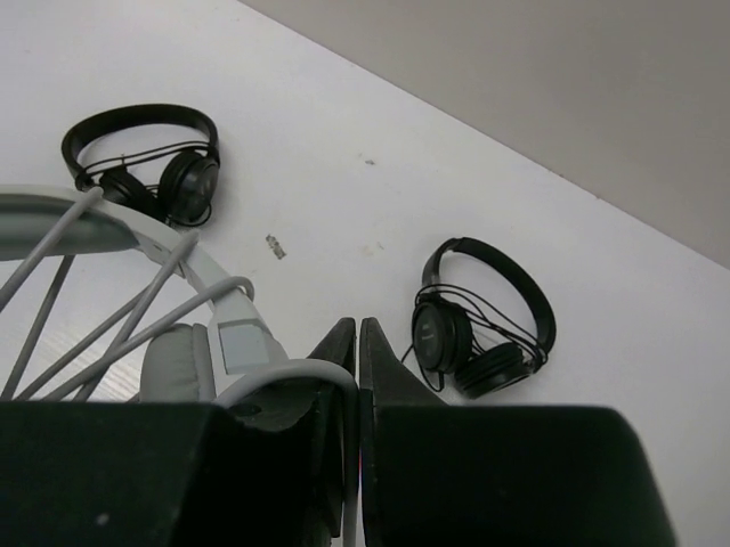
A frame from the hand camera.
closer one? point (x=121, y=230) / point (x=589, y=74)
(A) point (x=589, y=74)
(B) point (x=121, y=230)
-> B
closer one? point (x=302, y=226) / point (x=167, y=251)
(A) point (x=302, y=226)
(B) point (x=167, y=251)
-> B
closer one? point (x=606, y=207) / point (x=444, y=361)
(A) point (x=606, y=207)
(B) point (x=444, y=361)
-> B
